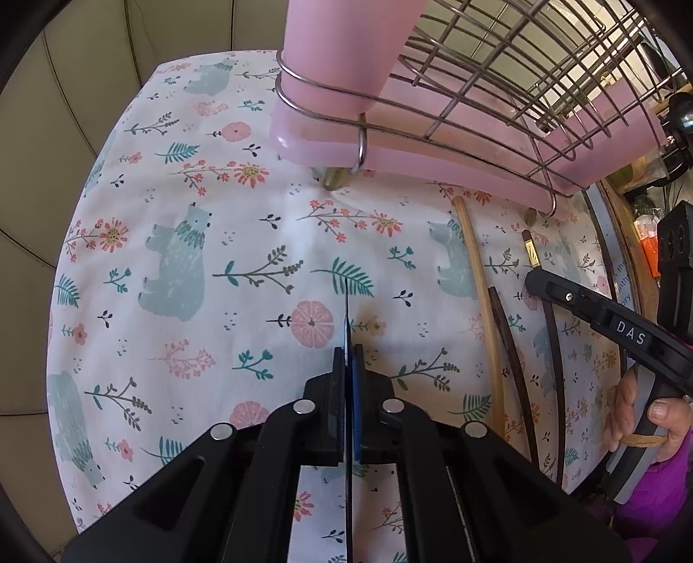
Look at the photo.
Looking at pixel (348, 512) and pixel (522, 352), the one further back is pixel (522, 352).
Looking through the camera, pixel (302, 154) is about 5 inches away.
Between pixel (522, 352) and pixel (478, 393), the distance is 2 inches.
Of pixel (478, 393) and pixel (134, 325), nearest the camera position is pixel (134, 325).
